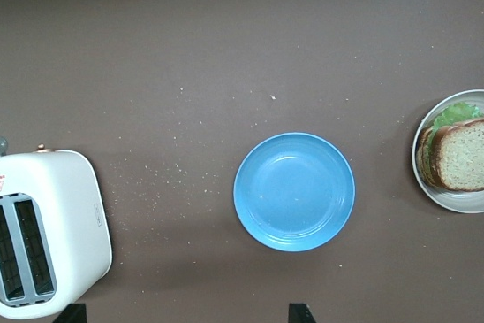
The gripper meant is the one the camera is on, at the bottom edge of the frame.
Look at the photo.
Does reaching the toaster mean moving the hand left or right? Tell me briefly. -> Pretty sure it's left.
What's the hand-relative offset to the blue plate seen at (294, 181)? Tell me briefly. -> Approximately 151 mm right, 24 mm up and 418 mm forward.
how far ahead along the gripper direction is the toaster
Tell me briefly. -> Around 277 mm forward.
